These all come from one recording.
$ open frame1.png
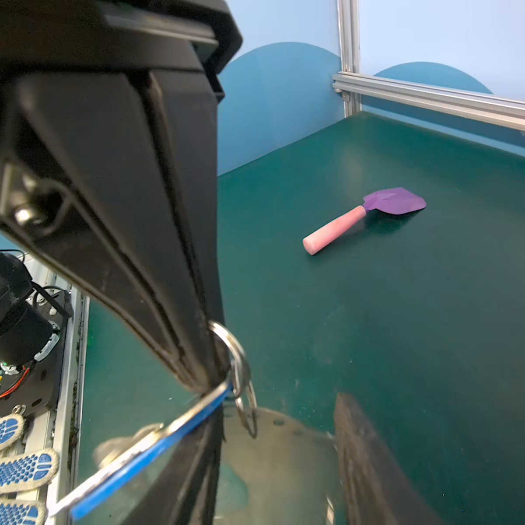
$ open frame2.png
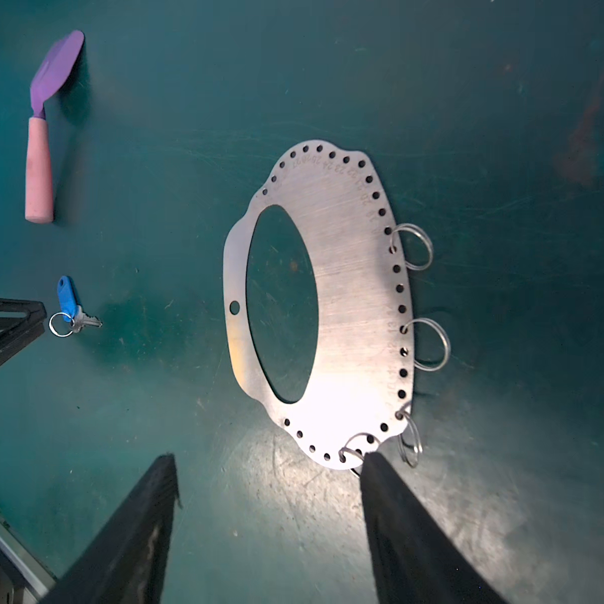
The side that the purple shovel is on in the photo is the left.
